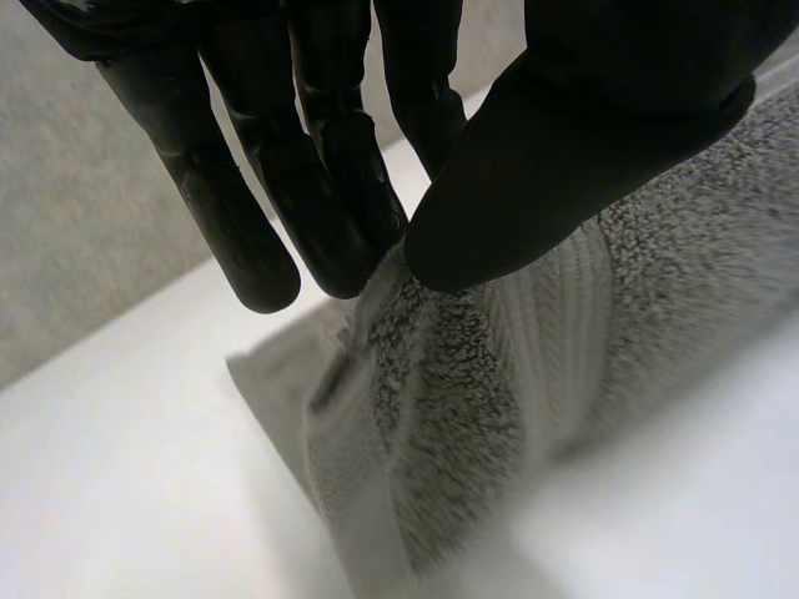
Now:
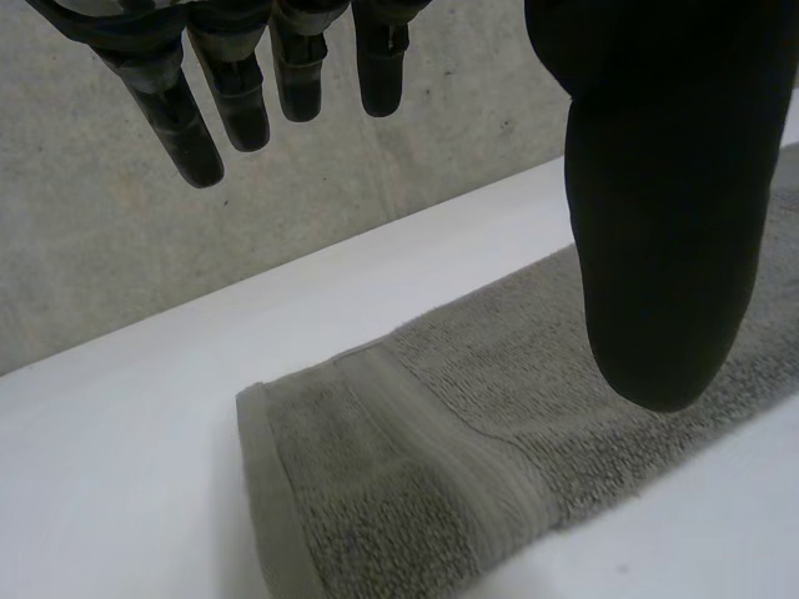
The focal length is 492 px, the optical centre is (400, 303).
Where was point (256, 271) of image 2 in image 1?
[202, 260]
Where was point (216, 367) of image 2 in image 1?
[191, 349]
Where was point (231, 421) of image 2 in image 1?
[218, 387]
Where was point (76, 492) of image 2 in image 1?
[105, 468]
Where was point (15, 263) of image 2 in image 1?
out of view
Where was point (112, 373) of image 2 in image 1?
[96, 375]
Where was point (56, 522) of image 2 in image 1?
[97, 491]
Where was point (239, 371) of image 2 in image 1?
[212, 348]
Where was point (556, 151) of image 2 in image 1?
hidden
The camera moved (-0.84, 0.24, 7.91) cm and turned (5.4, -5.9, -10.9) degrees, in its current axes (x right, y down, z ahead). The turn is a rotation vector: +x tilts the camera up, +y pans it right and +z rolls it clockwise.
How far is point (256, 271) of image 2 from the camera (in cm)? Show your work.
In image 1: (202, 260)
Lens distortion: small
Without the rotation = (202, 260) rotated by (-5.4, 5.9, 10.9) degrees = (266, 276)
Disparity in x = 266 - 256 = 10 px
Pixels from centre = 266 - 400 = -134 px
Depth = (focal length * move right - pixels from centre * move ahead) / disparity = (492 * (-0.84) - (-134) * 7.91) / 10 = (-413.28 - (-1059.94)) / 10 = 646.66 / 10 = 64.7 cm
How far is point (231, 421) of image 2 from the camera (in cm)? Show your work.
In image 1: (218, 387)
Lens distortion: small
Without the rotation = (218, 387) rotated by (-5.4, 5.9, 10.9) degrees = (254, 401)
Disparity in x = 254 - 231 = 23 px
Pixels from centre = 254 - 400 = -146 px
Depth = (focal length * move right - pixels from centre * move ahead) / disparity = (492 * (-0.84) - (-146) * 7.91) / 23 = (-413.28 - (-1154.86)) / 23 = 741.58 / 23 = 32.2 cm
